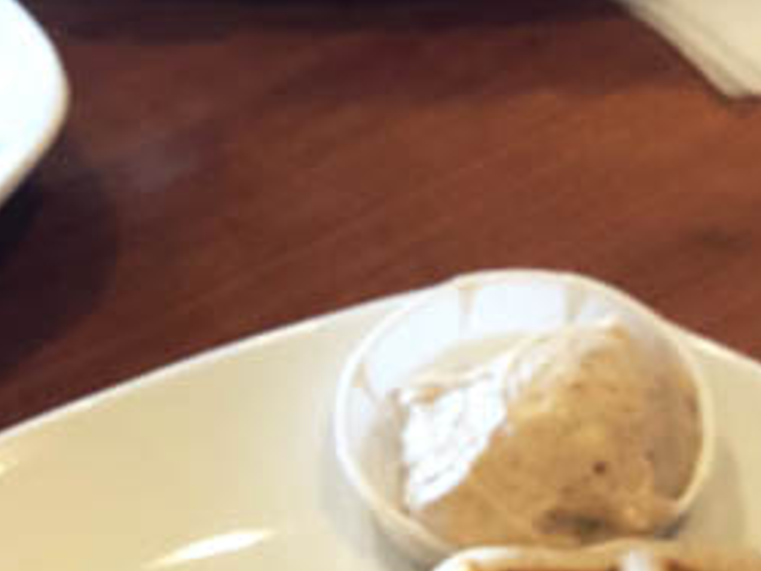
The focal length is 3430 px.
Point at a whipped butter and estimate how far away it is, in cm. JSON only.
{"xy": [551, 438], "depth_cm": 55.9}
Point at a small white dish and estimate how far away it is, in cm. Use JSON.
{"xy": [466, 346], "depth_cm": 59.5}
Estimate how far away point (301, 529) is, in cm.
58.0
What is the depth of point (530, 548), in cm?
56.0
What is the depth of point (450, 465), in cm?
56.6
